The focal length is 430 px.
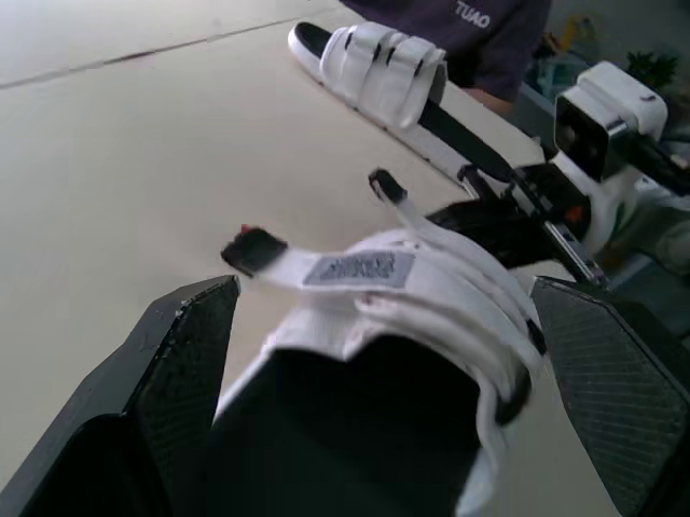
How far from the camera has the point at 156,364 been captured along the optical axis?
0.062 meters

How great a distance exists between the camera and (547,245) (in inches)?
9.05

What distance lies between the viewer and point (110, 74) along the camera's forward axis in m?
0.262

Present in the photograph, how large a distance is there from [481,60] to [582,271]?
80.0 centimetres

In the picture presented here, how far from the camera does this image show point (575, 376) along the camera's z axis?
8.5 cm

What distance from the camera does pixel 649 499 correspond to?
63 millimetres

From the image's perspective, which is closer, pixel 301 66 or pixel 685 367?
pixel 685 367

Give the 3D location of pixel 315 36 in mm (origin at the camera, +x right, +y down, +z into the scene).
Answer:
(-30, -221, 415)

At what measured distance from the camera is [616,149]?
0.204m

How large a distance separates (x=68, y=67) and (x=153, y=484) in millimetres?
270

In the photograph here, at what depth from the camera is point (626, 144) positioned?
0.203 metres

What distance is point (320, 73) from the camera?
0.396 metres

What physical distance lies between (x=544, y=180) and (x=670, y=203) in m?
0.094

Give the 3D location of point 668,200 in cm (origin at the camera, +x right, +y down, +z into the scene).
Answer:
(19.8, -3.6, 25.5)

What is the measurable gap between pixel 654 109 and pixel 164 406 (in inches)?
9.09

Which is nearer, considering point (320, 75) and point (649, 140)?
point (649, 140)

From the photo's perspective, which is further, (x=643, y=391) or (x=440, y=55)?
(x=440, y=55)
